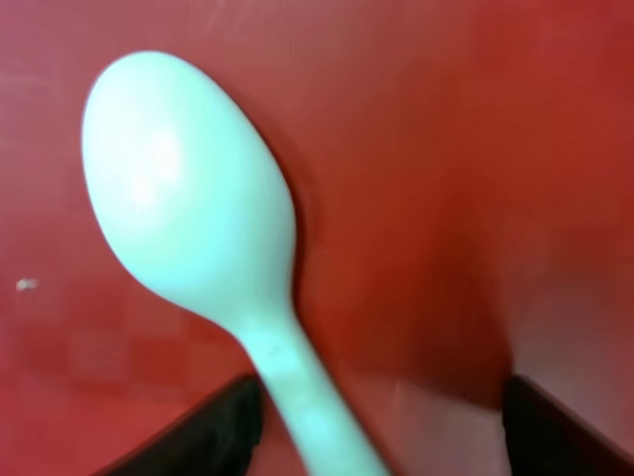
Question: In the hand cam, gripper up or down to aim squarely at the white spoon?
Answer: Up.

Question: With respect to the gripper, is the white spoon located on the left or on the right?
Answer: Left.

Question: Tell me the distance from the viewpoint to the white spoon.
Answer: About 0.076 m.

